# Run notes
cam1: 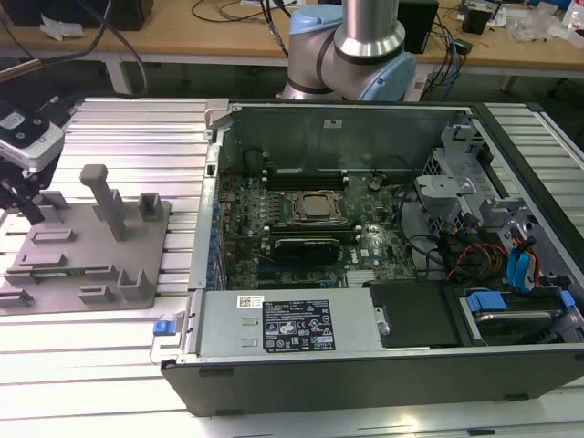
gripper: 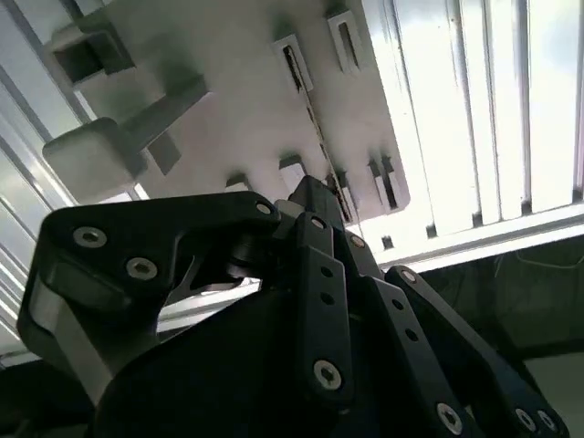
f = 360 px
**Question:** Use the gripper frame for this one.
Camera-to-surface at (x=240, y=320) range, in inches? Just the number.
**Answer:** 3.0

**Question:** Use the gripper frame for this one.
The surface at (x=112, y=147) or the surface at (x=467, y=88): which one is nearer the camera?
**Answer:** surface at (x=112, y=147)

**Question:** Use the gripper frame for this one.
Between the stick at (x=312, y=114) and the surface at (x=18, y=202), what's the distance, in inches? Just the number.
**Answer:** 10.9

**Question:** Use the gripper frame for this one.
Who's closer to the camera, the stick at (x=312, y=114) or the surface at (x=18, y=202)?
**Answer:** stick at (x=312, y=114)

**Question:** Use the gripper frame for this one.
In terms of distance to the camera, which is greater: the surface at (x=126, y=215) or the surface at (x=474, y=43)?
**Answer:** surface at (x=474, y=43)

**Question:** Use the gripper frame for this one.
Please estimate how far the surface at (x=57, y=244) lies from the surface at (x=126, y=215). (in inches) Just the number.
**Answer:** 0.7

